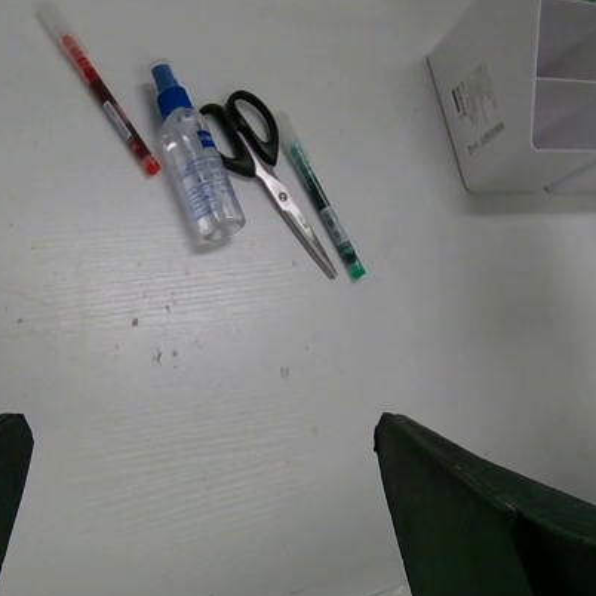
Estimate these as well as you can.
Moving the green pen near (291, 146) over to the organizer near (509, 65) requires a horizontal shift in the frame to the right.
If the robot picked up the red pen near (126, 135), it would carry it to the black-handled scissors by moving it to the right in the frame.
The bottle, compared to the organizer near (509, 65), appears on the left side in the image.
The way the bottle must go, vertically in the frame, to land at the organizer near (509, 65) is up.
